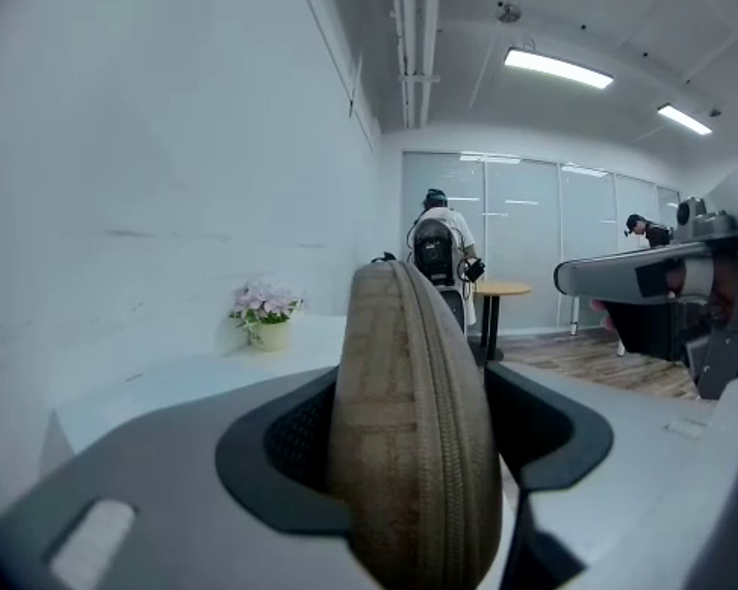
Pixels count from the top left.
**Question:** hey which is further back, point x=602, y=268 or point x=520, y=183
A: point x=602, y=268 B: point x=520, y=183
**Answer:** B

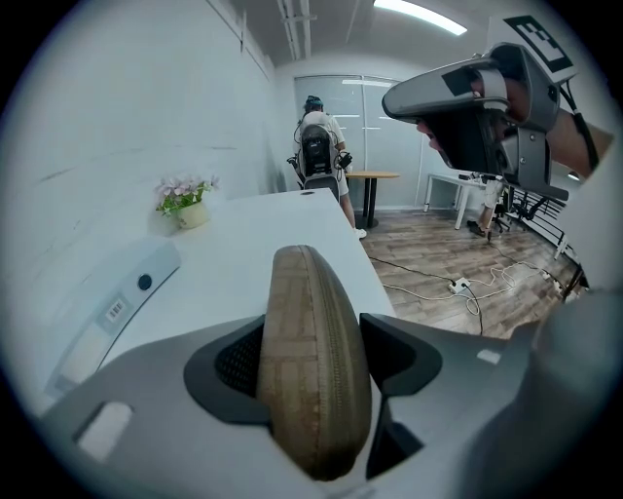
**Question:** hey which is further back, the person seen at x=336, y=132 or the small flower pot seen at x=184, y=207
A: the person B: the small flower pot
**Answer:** A

